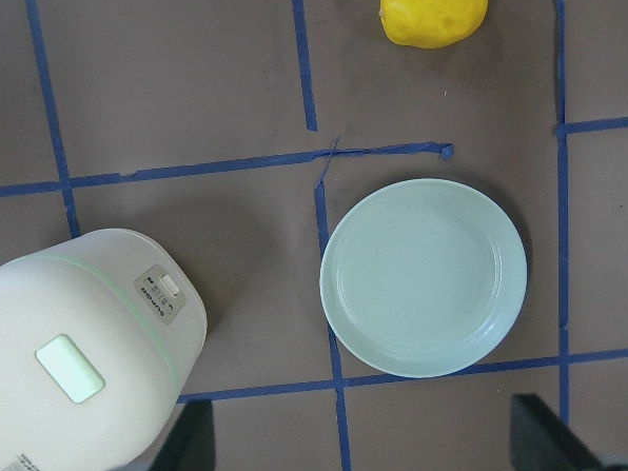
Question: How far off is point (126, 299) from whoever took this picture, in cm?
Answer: 35.3

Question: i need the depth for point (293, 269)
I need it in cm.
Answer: 50.2

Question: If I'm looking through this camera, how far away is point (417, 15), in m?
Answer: 0.400

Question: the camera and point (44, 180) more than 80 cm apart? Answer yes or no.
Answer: No.

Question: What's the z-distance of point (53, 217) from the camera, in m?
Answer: 0.491

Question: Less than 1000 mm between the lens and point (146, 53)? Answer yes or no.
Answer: Yes.

